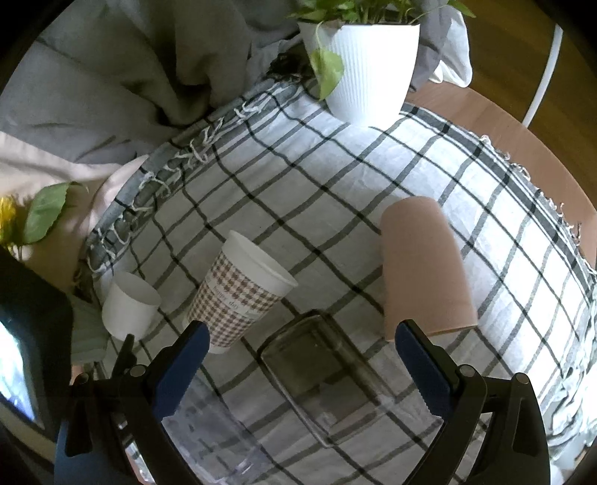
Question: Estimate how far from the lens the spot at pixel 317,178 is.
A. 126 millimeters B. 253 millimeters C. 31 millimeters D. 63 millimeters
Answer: B.

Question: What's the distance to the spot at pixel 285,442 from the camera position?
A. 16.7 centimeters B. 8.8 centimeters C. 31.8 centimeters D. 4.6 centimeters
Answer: A.

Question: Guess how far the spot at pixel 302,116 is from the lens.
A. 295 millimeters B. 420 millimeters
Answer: A.

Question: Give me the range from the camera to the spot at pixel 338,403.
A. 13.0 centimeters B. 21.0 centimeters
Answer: A.

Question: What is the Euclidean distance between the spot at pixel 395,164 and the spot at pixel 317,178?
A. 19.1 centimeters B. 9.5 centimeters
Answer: B.

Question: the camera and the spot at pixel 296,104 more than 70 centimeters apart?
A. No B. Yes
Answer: A.

